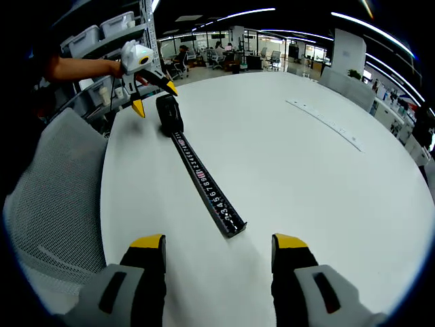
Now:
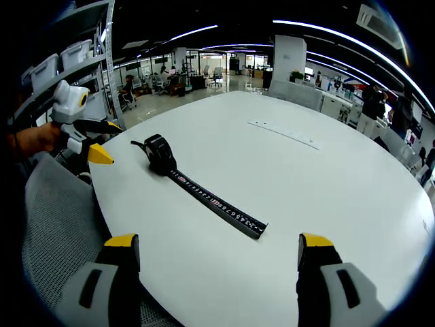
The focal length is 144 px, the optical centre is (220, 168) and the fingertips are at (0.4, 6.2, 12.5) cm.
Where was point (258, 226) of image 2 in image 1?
[234, 221]
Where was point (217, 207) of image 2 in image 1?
[198, 181]
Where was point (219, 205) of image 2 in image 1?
[202, 179]
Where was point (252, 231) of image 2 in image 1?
[224, 226]
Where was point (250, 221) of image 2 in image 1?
[228, 210]
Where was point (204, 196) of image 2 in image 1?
[192, 164]
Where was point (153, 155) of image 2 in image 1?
[161, 114]
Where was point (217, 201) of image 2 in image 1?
[203, 173]
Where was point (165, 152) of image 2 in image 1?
[169, 112]
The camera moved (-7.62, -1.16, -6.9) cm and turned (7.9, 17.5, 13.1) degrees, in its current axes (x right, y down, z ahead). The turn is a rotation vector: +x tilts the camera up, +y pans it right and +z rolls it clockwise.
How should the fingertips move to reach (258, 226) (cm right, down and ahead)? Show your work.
Same point in image 1: (234, 221)
Lens distortion: small
Corrected for the turn = (234, 221) rotated by (-7.9, -17.5, -13.1) degrees = (204, 245)
Shift in x = 204 - 258 = -54 px
Pixels from centre = 204 - 220 = -16 px
Depth = (focal length × move right - pixels from centre × move ahead) / shift = (144 × (-7.62) - (-16) × (-6.9)) / (-54) = (-1097.28 - 110.4) / (-54) = -1207.68 / (-54) = 22.4 cm
Right of the camera ≈ 6.4 cm
Down from the camera ≈ 9.9 cm
From the fingertips = (right, down, depth) - fingertips = (6.4, 9.9, 22.4) - (0.4, 6.2, 12.5) = (6.0, 3.7, 9.9) cm
Between the fingers? no
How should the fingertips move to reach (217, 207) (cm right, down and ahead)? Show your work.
Same point in image 1: (198, 181)
Lens distortion: small
Corrected for the turn = (198, 181) rotated by (-7.9, -17.5, -13.1) degrees = (155, 214)
Shift in x = 155 - 217 = -62 px
Pixels from centre = 155 - 220 = -65 px
Depth = (focal length × move right - pixels from centre × move ahead) / shift = (144 × (-7.62) - (-65) × (-6.9)) / (-62) = (-1097.28 - 448.5) / (-62) = -1545.78 / (-62) = 24.9 cm
Right of the camera ≈ -0.6 cm
Down from the camera ≈ 7.0 cm
From the fingertips = (right, down, depth) - fingertips = (-0.6, 7.0, 24.9) - (0.4, 6.2, 12.5) = (-1.0, 0.8, 12.4) cm
Between the fingers? no
